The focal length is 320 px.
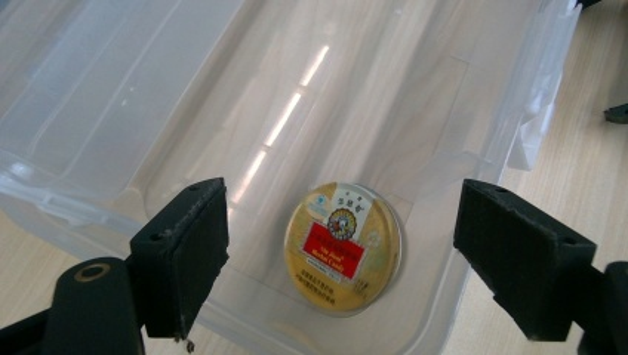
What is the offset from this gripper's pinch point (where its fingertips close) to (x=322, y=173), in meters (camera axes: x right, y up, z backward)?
(-0.004, 0.010, -0.117)

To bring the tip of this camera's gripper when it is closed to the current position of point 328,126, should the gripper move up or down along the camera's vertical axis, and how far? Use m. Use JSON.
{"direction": "up", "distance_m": 0.046}

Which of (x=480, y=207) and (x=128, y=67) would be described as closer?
(x=480, y=207)

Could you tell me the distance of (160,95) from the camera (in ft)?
0.81

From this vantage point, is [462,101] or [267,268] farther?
[462,101]

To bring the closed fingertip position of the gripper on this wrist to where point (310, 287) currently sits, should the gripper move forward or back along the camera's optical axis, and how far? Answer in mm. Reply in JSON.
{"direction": "forward", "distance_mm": 74}

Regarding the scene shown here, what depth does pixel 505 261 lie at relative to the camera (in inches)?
3.13

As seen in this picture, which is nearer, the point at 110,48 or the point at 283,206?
the point at 283,206

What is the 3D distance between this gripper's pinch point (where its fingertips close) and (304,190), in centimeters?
11.6

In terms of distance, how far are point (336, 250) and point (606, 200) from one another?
196 mm

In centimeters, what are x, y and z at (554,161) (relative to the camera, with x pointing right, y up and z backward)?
(17.4, 1.2, -23.1)

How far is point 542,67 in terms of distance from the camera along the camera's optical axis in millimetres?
136

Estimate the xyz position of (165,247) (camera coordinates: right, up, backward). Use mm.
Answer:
(-30, -14, -65)

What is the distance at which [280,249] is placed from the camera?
21.8 centimetres

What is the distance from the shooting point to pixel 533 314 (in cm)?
7.0

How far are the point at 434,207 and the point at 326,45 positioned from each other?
0.496ft

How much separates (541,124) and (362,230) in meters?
0.12

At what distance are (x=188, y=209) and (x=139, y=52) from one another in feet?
0.78

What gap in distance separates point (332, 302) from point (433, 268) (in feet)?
0.25

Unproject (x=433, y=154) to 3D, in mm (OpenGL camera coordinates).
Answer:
(87, 17, -234)

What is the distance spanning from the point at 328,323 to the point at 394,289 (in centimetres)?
4.9

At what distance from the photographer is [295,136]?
0.24 m

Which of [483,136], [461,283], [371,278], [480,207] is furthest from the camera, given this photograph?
[483,136]

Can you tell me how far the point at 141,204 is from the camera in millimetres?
227

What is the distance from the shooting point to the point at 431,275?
21.2 centimetres

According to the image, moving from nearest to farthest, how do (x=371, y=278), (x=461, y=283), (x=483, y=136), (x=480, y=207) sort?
(x=480, y=207), (x=371, y=278), (x=461, y=283), (x=483, y=136)

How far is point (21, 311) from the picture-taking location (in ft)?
0.69
